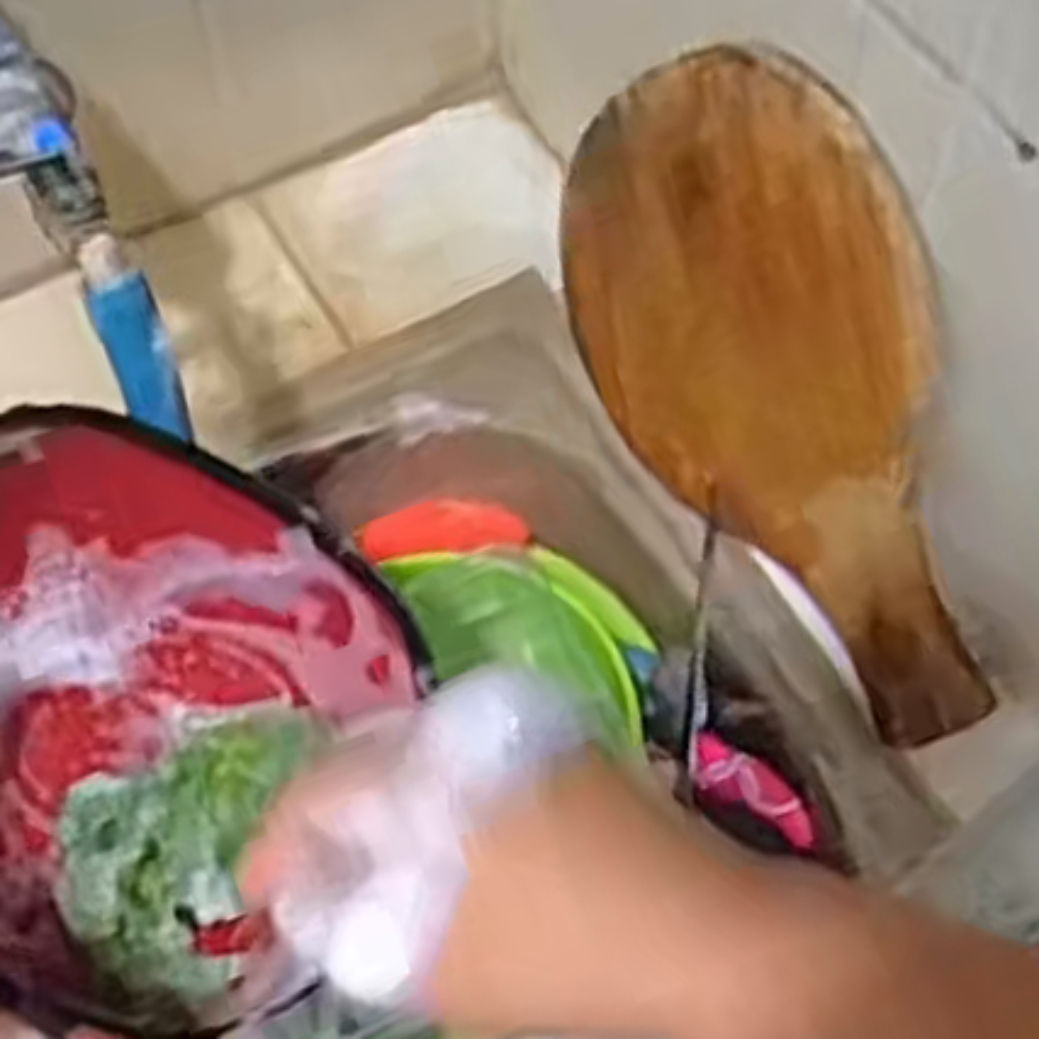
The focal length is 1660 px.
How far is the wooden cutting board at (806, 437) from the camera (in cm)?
62.9
